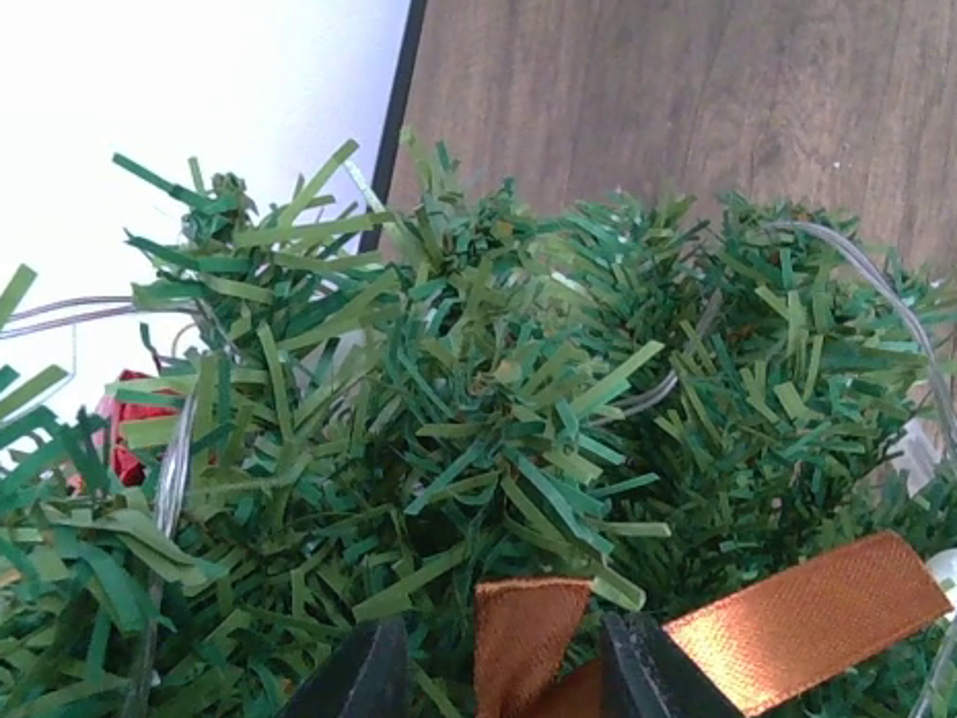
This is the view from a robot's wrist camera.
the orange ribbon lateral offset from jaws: 0.033 m to the right.
